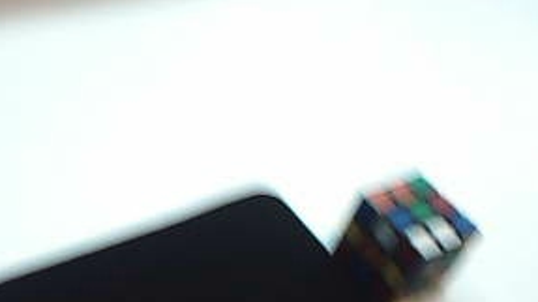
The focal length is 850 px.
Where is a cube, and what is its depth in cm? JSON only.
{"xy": [409, 233], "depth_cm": 51.6}
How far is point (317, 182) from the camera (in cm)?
62.4
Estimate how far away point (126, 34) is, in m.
0.72
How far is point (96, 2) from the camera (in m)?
0.75
